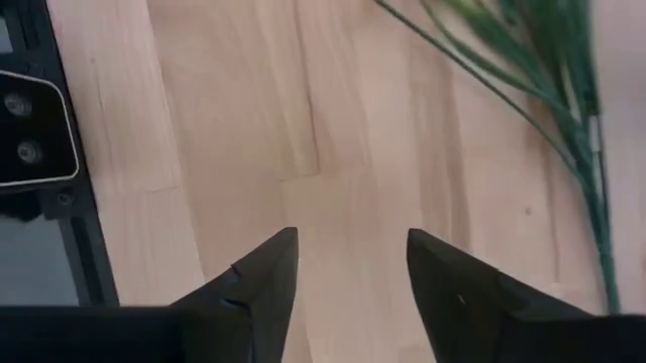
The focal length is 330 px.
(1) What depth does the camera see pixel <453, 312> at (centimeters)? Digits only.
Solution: 7.5
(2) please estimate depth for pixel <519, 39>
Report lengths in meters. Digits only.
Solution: 0.153
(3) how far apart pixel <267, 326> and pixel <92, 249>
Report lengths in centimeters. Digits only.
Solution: 13.2
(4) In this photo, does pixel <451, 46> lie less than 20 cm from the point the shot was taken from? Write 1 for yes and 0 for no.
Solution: 1
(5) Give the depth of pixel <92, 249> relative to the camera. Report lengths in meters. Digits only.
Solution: 0.154
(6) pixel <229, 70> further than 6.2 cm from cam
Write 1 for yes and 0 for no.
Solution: 1
